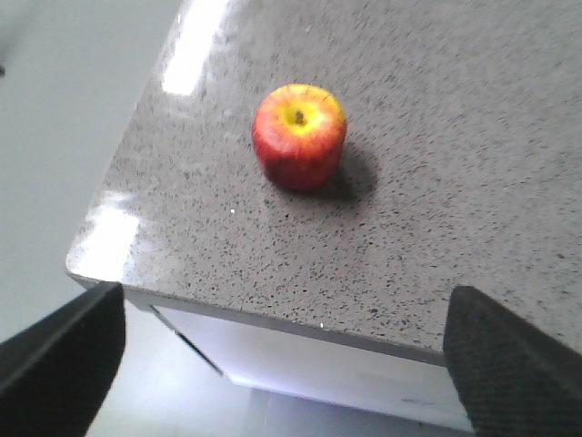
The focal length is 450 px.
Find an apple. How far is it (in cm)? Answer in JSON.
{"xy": [300, 125], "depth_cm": 30.4}
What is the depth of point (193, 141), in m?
0.370
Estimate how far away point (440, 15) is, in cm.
45.1
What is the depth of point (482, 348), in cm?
9.7
